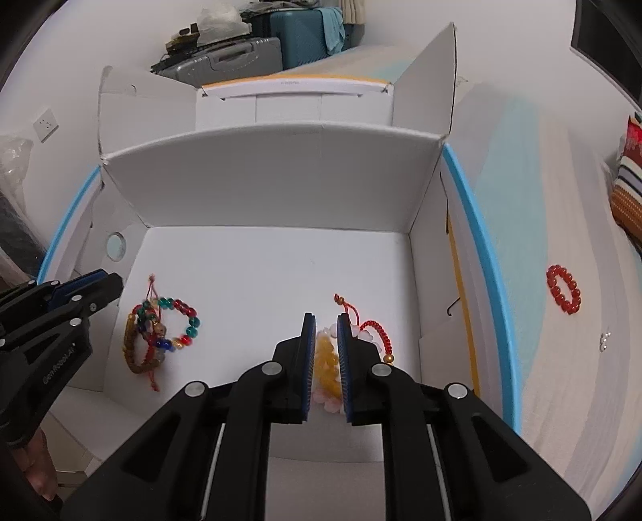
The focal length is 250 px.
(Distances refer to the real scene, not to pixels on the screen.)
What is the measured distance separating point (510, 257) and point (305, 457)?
309 mm

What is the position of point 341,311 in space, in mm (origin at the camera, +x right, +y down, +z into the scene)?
(12, 44, 214)

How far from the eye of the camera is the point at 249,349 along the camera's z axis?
195mm

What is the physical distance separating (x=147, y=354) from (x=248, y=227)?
0.175m

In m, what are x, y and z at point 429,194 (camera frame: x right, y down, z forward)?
(0.086, -0.057, 0.193)

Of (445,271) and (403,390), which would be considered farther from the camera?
(445,271)

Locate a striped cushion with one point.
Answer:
(628,192)

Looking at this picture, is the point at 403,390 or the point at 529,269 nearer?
the point at 403,390

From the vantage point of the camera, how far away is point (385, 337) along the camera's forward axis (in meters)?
0.199

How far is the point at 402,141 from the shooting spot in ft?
0.543

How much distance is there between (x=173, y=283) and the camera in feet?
0.741

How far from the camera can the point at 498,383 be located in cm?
8.3

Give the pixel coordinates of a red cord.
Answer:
[382, 332]

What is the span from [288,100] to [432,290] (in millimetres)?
359

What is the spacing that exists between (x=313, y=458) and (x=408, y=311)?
15.2 cm

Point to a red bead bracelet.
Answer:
[564,289]

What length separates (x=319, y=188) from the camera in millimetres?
213

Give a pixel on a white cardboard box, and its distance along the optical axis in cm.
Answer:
(273, 176), 20.3 cm

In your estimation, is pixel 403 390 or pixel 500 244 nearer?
pixel 403 390

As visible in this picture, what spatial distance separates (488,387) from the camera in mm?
90

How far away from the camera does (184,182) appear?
8.05 inches
